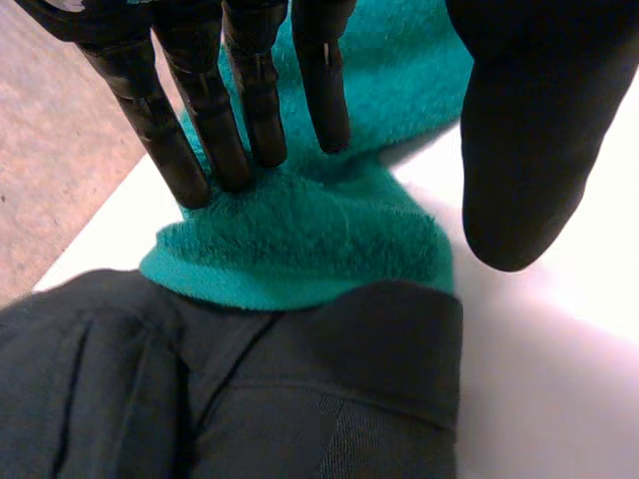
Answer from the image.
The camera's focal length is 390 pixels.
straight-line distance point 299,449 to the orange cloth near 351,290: No orange cloth in view
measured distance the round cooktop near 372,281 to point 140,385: Can't see any round cooktop
